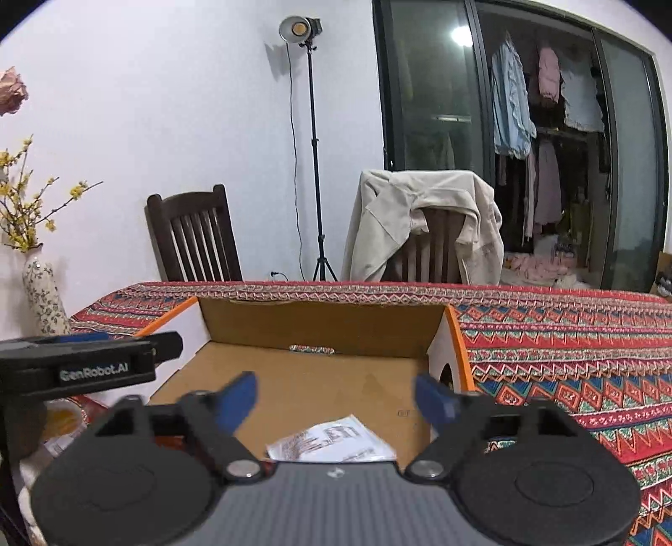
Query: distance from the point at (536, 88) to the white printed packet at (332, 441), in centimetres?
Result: Around 292.4 centimetres.
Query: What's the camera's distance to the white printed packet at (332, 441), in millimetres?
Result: Estimated at 226 millimetres.
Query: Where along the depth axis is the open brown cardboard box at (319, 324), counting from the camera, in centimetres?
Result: The depth is 37.6 centimetres.
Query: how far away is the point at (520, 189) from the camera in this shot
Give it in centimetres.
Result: Maybe 260.0 centimetres.
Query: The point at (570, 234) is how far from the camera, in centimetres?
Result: Somewhere near 293.3 centimetres.
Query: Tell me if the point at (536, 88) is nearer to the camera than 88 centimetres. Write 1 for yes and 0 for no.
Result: 0
